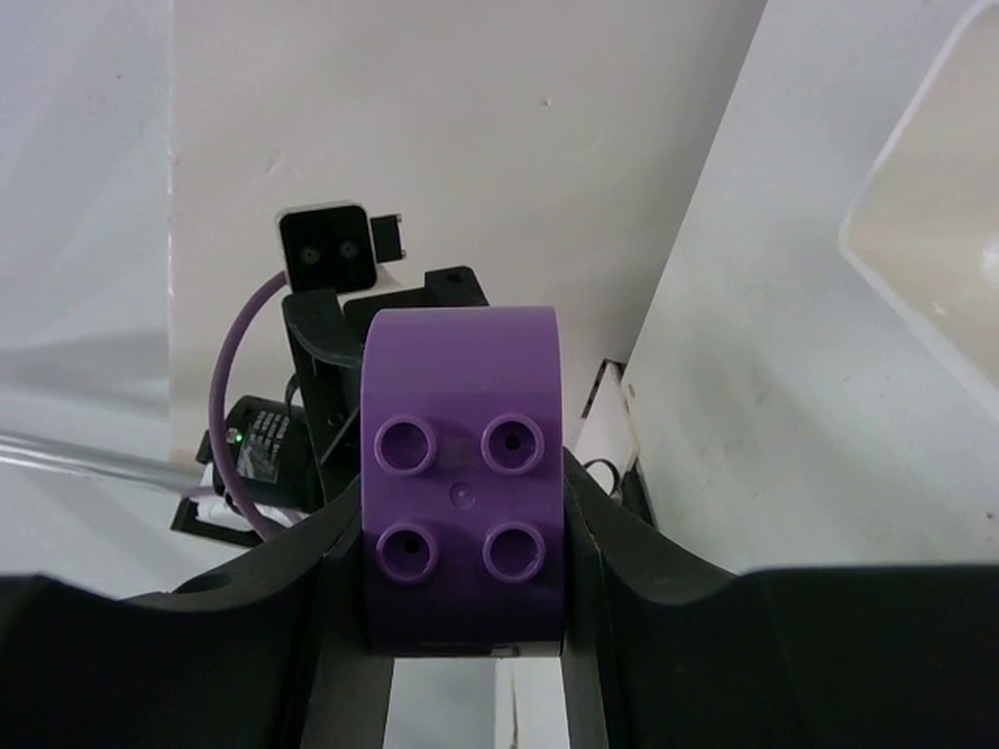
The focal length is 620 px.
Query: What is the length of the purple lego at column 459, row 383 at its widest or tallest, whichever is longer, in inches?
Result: Maybe 2.2 in.
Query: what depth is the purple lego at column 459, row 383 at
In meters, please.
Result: Maybe 0.096 m.
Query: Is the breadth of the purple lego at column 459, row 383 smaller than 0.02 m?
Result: No
